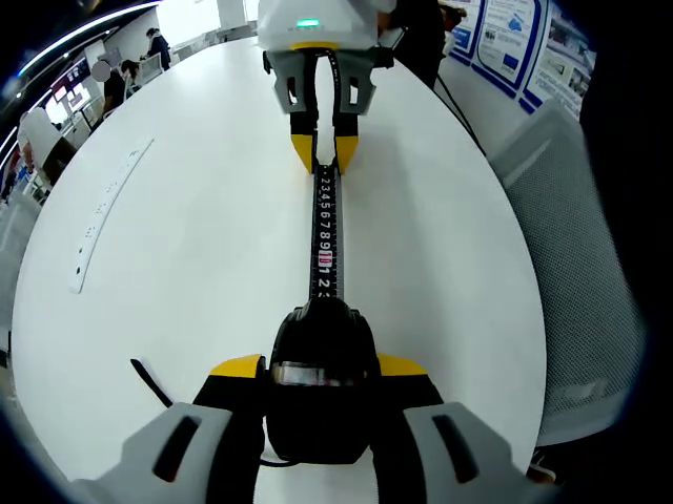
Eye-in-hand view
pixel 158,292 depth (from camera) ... 6.2 in
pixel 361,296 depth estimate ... 6.6 in
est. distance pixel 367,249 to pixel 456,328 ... 4.1 in
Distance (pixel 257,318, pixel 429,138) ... 13.0 in
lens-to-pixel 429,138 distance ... 10.8 in
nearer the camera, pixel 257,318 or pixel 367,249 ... pixel 257,318
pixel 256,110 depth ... 11.4 in
